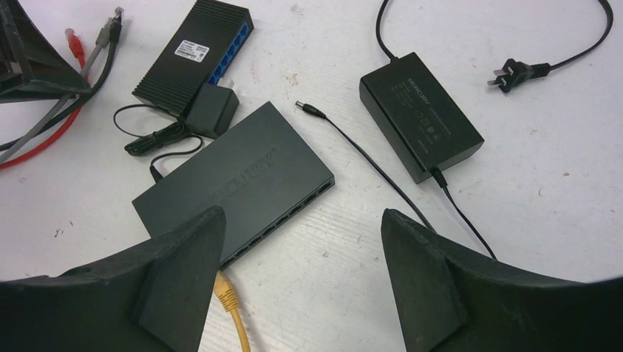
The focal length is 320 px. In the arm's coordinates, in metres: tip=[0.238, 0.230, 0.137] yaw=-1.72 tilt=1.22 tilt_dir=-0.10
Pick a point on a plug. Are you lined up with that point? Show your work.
Plug: at (518, 72)
Going straight down, the gripper lands at: (326, 249)
Error right in the picture ≈ 0.178 m
Error up in the picture ≈ 0.152 m
Picture right, in the arm's axes = (cos(yaw), sin(yaw)) = (cos(-1.72), sin(-1.72)) = (-0.149, -0.989)
Picture up, in the arm's axes = (-sin(yaw), cos(yaw)) = (0.989, -0.149)
Move = error right × picture right + error up × picture up = 0.178 × (-0.149, -0.989) + 0.152 × (0.989, -0.149) = (0.124, -0.199) m
Goal = tip + move = (0.238, 0.230) + (0.124, -0.199) = (0.362, 0.031) m
Length of the move = √(0.124² + (-0.199)²) = 0.234 m
Lined up (within 0.02 m)? 0.234 ≥ 0.02, so no
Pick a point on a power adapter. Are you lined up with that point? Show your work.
Power adapter: at (433, 137)
Going straight down, the gripper lands at: (326, 249)
Error right in the picture ≈ 0.092 m
Error up in the picture ≈ 0.085 m
Picture right, in the arm's axes = (cos(yaw), sin(yaw)) = (cos(-1.72), sin(-1.72)) = (-0.149, -0.989)
Picture up, in the arm's axes = (-sin(yaw), cos(yaw)) = (0.989, -0.149)
Move = error right × picture right + error up × picture up = 0.092 × (-0.149, -0.989) + 0.085 × (0.989, -0.149) = (0.070, -0.104) m
Goal = tip + move = (0.238, 0.230) + (0.070, -0.104) = (0.308, 0.126) m
Length of the move = √(0.070² + (-0.104)²) = 0.125 m
Lined up (within 0.02 m)? 0.125 ≥ 0.02, so no
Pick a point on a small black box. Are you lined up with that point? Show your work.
Small black box: at (258, 174)
Going straight down, the gripper lands at: (326, 249)
Error right in the picture ≈ -0.057 m
Error up in the picture ≈ 0.063 m
Picture right, in the arm's axes = (cos(yaw), sin(yaw)) = (cos(-1.72), sin(-1.72)) = (-0.149, -0.989)
Picture up, in the arm's axes = (-sin(yaw), cos(yaw)) = (0.989, -0.149)
Move = error right × picture right + error up × picture up = -0.057 × (-0.149, -0.989) + 0.063 × (0.989, -0.149) = (0.071, 0.047) m
Goal = tip + move = (0.238, 0.230) + (0.071, 0.047) = (0.309, 0.277) m
Length of the move = √(0.071² + 0.047²) = 0.085 m
Lined up (within 0.02 m)? 0.085 ≥ 0.02, so no
